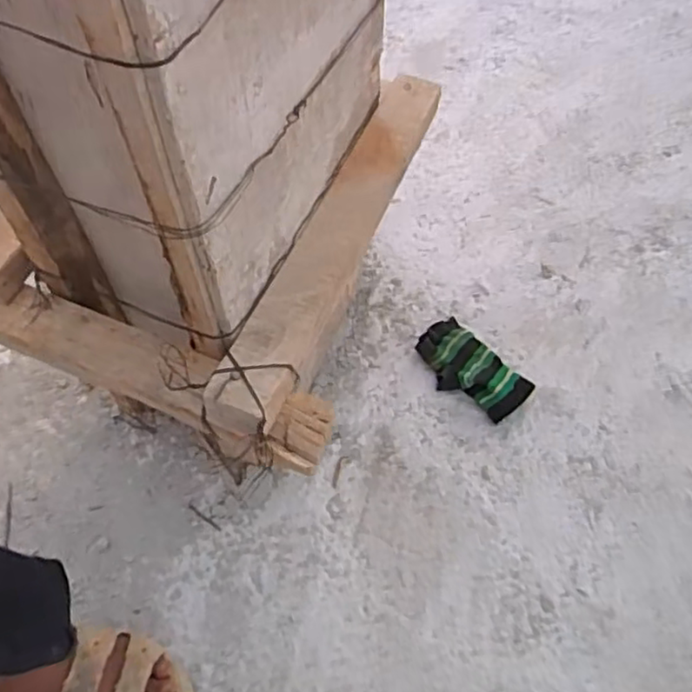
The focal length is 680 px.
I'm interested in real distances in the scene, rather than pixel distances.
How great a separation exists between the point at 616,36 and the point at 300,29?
1.078 m

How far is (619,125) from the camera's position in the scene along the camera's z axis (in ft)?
3.869

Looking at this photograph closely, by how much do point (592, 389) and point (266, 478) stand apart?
0.444m

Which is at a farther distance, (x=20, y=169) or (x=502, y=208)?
(x=502, y=208)

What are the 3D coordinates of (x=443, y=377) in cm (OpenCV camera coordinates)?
(13.0, 4.2, 90.0)

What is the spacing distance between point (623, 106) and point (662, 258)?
0.355 meters

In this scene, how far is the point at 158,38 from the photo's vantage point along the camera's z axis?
1.109 ft

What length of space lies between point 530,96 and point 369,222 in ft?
2.413

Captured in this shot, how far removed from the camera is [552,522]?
806mm

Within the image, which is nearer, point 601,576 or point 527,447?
point 601,576

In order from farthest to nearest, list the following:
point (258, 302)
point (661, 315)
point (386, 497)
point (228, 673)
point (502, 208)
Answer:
point (502, 208)
point (661, 315)
point (386, 497)
point (228, 673)
point (258, 302)

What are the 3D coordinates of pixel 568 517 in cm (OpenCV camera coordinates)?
(26.7, 20.5, 80.8)

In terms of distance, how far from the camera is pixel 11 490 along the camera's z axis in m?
0.847

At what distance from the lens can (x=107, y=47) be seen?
341mm

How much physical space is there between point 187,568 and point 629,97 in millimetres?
1086

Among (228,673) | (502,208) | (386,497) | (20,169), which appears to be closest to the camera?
(20,169)

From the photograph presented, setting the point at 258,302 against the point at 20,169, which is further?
the point at 258,302

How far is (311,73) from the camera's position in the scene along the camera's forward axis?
1.754 ft

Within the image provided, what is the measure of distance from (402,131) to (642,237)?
0.506 m

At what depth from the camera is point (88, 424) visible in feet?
2.921

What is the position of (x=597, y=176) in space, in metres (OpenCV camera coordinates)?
(0.415, -0.279, 1.113)

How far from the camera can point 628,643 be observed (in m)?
0.727

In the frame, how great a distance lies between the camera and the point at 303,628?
74.6 centimetres
